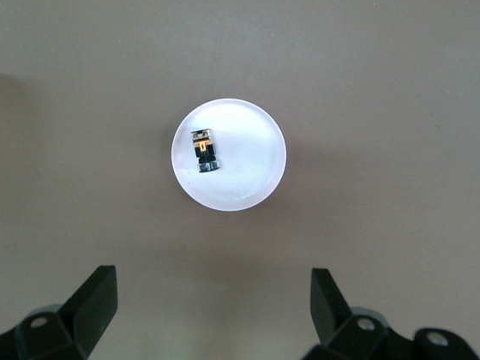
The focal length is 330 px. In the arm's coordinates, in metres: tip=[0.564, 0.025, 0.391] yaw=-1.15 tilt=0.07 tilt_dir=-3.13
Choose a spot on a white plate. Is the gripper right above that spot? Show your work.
White plate: pixel (247, 137)
Going straight down, the gripper lands at: (235, 150)
Gap right in the picture ≈ 0.018 m
Gap up in the picture ≈ 0.021 m
Picture right, in the arm's axes = (cos(yaw), sin(yaw)) = (cos(-1.15), sin(-1.15)) = (0.408, -0.913)
Picture up, in the arm's axes = (-sin(yaw), cos(yaw)) = (0.913, 0.408)
Move = gap right * picture right + gap up * picture up = 0.018 * (0.408, -0.913) + 0.021 * (0.913, 0.408) = (0.027, -0.008) m
Goal = tip + move = (0.564, 0.025) + (0.027, -0.008) = (0.591, 0.017) m
Distance to move = sqrt(0.027^2 + (-0.008)^2) = 0.028 m
Lined up (within 0.02 m)? 0.028 >= 0.02, so no
